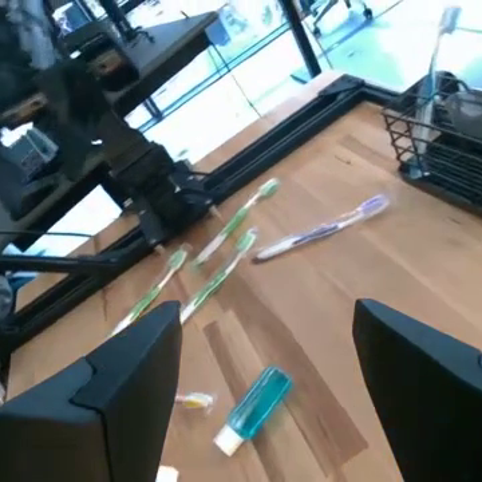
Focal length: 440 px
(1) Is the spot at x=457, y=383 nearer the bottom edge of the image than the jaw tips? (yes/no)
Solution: Yes.
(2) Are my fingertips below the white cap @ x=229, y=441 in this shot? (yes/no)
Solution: No.
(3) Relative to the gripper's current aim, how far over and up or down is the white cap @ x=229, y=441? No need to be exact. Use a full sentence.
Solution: The end effector points straight at the white cap @ x=229, y=441 after shifting 1 centimeter to the left and 26 centimeters down.
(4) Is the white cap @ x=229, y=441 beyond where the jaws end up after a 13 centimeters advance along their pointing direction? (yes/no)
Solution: yes
